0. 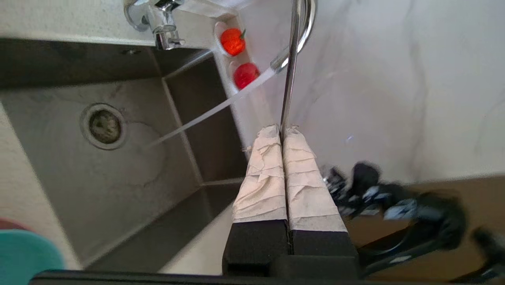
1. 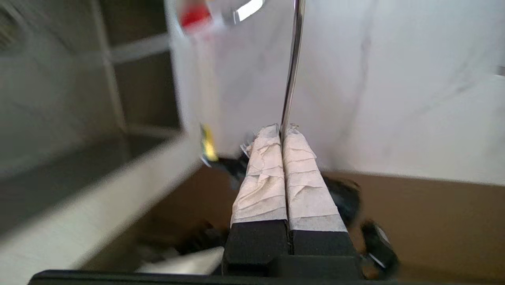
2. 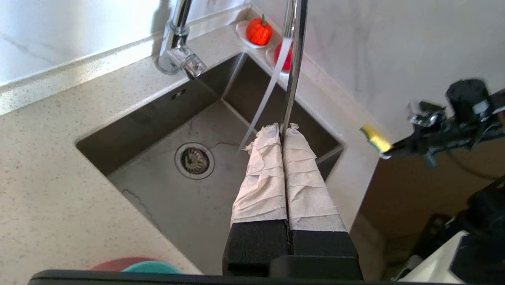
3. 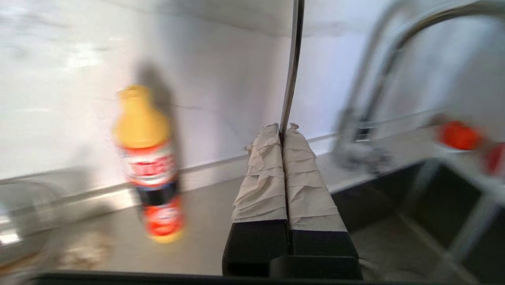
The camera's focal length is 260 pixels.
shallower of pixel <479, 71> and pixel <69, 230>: pixel <69, 230>
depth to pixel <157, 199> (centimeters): 31.9
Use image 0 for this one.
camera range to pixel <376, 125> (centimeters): 73.0
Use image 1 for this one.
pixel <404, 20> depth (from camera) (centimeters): 62.1
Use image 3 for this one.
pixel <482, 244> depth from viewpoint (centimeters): 59.0
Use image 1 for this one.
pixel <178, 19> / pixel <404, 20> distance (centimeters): 57.2
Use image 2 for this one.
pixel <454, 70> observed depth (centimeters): 61.0
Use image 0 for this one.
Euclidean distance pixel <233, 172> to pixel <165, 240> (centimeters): 32.5
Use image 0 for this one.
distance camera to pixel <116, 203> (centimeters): 64.2
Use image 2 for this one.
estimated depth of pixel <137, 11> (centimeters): 47.4
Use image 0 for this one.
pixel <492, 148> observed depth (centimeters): 62.5
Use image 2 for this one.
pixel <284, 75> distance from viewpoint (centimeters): 77.8
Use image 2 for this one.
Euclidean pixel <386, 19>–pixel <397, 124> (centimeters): 29.6
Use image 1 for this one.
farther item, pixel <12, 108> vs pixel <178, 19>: pixel <178, 19>
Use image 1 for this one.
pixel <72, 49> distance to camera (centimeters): 65.4
